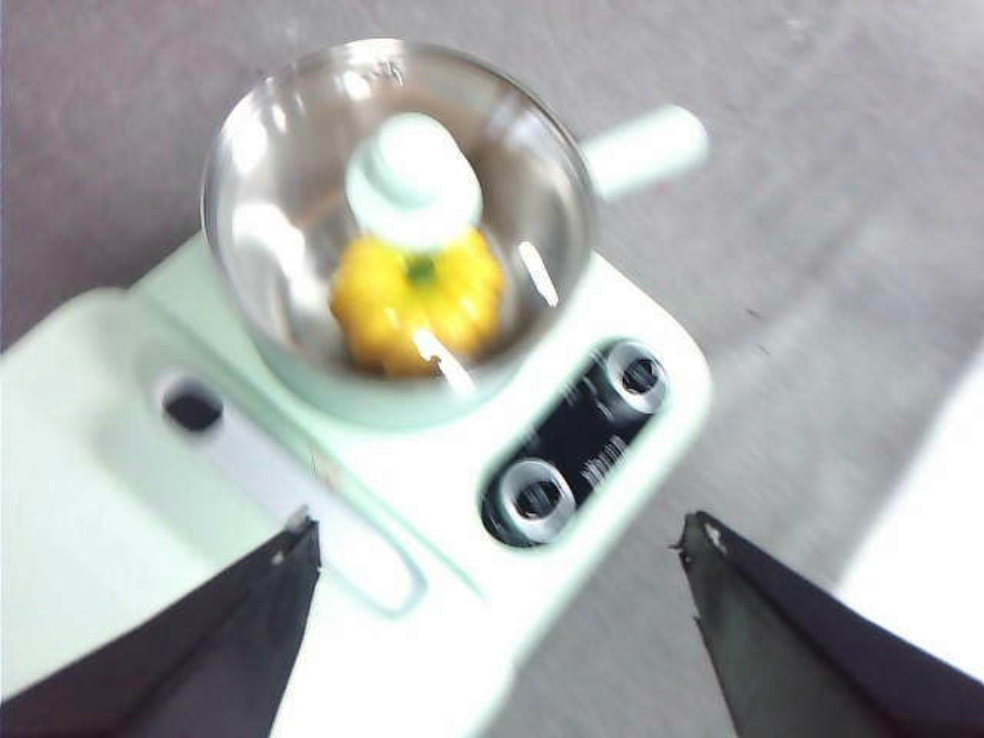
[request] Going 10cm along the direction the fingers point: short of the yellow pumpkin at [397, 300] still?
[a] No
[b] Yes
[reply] b
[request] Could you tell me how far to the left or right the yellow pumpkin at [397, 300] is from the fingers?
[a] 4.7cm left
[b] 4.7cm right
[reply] a
